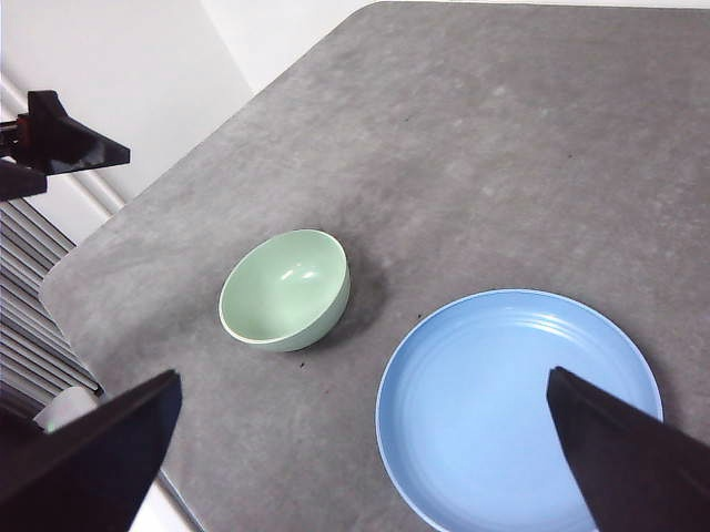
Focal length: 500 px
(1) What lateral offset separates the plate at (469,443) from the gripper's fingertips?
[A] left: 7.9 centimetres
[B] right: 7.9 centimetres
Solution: B
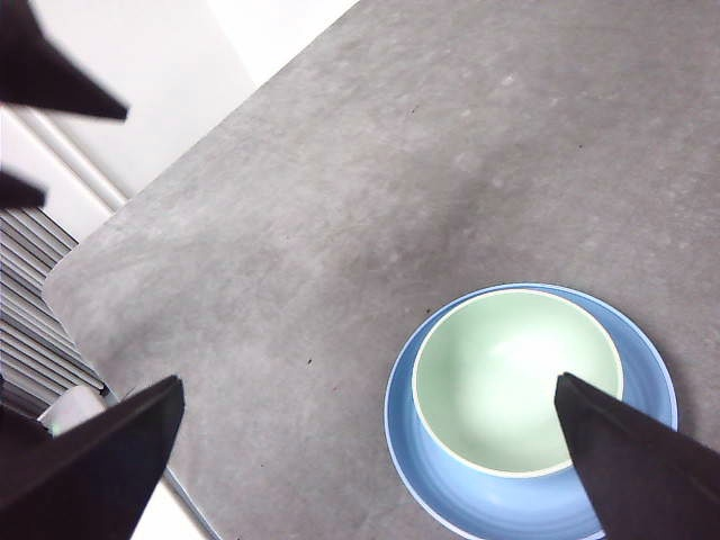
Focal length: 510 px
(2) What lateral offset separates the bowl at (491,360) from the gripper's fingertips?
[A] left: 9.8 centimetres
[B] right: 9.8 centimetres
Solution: B
